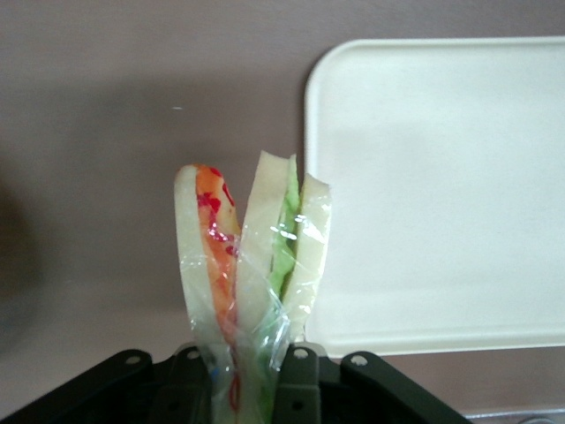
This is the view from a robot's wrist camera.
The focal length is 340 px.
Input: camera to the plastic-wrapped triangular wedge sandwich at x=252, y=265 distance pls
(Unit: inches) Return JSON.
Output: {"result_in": 5.1}
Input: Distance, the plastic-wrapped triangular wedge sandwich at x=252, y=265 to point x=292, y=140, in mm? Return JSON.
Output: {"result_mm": 135}
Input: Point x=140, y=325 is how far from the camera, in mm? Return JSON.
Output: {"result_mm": 310}
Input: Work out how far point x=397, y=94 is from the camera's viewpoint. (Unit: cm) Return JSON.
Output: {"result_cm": 23.1}
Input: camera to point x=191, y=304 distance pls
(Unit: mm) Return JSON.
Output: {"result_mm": 128}
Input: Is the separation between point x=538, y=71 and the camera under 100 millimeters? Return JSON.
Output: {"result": false}
